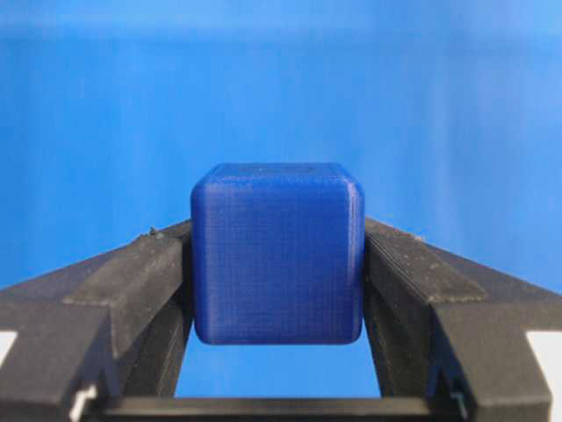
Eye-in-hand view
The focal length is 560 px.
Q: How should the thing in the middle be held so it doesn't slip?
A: Gently but firmly, by opposite sides.
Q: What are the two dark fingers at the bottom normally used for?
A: They are used for gripping and picking up objects.
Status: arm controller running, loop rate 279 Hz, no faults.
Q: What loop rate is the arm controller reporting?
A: 279 Hz
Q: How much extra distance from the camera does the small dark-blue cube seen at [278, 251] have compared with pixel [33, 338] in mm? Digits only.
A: 42
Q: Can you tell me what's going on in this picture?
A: A dark gripper is holding a blue block between its two fingers, above a lighter blue surface.
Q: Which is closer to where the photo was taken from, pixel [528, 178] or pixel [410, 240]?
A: pixel [410, 240]
